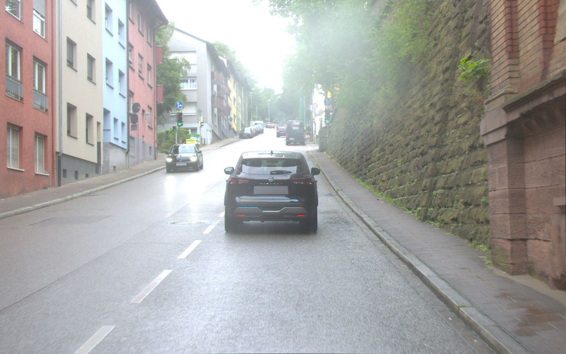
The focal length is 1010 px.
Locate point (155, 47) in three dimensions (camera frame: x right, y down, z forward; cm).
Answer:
(-812, -810, 6539)

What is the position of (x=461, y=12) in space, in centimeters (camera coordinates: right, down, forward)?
(409, -362, 2288)

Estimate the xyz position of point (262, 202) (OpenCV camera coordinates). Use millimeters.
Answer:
(-338, 536, 18782)

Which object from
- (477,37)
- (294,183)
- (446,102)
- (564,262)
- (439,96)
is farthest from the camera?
(439,96)

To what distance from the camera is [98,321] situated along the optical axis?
9792mm

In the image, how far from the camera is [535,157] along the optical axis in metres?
11.8

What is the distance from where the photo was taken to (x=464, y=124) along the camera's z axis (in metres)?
19.7

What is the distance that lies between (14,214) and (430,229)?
12.0 m

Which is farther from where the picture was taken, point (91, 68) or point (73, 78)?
point (91, 68)

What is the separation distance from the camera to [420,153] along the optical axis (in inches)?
992

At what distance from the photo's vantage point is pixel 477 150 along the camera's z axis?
17598 millimetres

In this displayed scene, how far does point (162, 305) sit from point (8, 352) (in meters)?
2.99

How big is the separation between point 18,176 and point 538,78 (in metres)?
24.3

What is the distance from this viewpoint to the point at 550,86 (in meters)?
10.9

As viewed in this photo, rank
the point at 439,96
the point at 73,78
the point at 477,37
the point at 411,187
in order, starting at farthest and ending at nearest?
1. the point at 73,78
2. the point at 411,187
3. the point at 439,96
4. the point at 477,37

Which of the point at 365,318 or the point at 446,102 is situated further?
the point at 446,102

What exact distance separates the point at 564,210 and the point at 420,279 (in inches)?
123

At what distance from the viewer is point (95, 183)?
42.6 m

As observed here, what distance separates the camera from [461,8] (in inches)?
900

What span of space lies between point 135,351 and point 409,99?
23.0m

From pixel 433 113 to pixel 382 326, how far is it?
15116 millimetres

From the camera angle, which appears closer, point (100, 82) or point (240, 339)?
point (240, 339)

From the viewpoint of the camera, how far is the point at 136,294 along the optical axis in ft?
38.0
